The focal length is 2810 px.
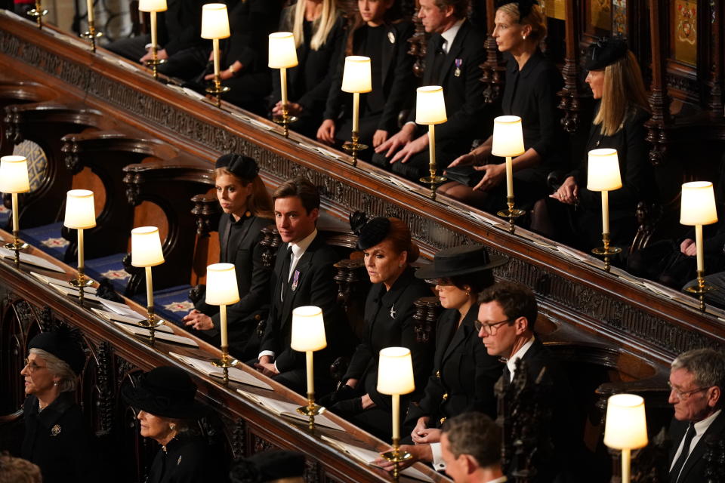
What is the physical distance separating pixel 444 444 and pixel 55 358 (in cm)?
382

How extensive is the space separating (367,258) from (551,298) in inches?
31.7

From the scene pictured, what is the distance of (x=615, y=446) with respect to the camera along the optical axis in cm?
846

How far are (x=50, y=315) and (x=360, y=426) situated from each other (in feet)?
6.84

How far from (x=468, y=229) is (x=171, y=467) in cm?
240

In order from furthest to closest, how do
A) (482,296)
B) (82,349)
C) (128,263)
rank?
(128,263) → (82,349) → (482,296)

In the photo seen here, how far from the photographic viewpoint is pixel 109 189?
1662cm

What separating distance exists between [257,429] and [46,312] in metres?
2.60

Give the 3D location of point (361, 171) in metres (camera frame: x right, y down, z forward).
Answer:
(-0.01, -0.35, 13.91)

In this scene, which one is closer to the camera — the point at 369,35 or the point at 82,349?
the point at 82,349

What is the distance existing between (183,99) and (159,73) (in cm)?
80

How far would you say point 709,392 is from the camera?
9.66m

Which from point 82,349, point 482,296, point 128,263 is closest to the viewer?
point 482,296

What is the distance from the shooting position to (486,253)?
11.2 m

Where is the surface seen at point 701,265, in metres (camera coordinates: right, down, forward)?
(1.31, 0.09, 10.83)

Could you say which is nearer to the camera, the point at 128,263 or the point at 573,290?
the point at 573,290

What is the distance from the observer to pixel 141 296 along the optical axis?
1541cm

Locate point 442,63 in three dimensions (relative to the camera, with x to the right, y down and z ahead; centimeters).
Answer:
(43, -95, 1509)

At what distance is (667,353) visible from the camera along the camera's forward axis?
11055 mm

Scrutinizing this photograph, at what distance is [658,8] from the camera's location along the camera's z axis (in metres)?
13.5

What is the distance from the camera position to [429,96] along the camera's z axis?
12852 mm

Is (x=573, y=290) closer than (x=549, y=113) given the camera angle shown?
Yes

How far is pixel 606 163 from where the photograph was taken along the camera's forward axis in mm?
11375
